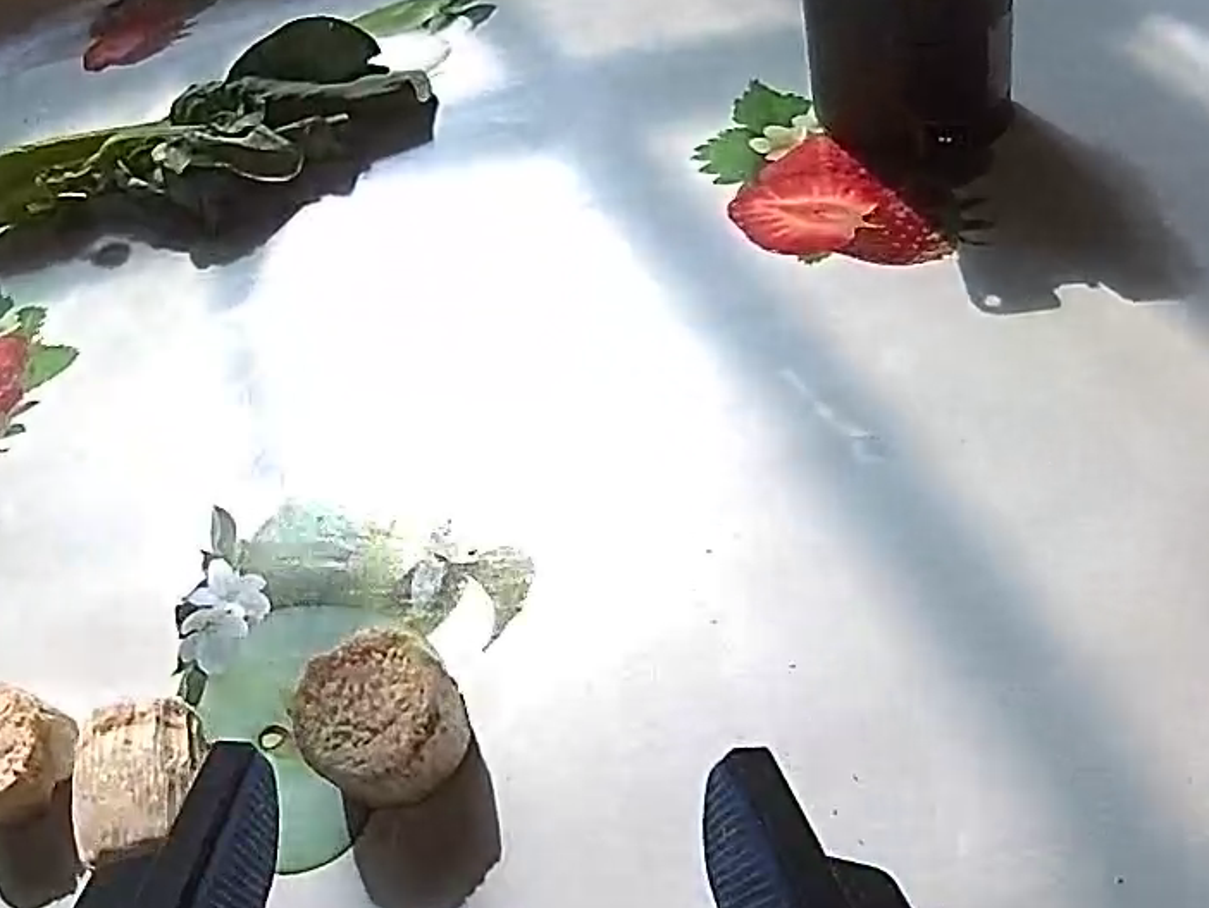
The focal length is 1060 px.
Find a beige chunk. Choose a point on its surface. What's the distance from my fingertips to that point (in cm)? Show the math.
Where the fingertips would meet: at (492, 783), depth ≈ 12.9 cm
Beige chunk: at (379, 721), depth ≈ 17.0 cm
Ahead = object depth - fingertip depth = 17.0 - 12.9 = 4.1 cm
Right of the fingertips ≈ -1.8 cm
Down from the fingertips ≈ 0.1 cm
Total distance = √(ahead² + right² + down²) = √(4.1² + (-1.8)² + 0.1²) = 4.5 cm
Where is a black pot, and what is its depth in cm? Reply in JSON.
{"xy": [906, 68], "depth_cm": 23.1}
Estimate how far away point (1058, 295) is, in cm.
21.2
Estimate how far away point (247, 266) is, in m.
0.30
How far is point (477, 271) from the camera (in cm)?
26.9
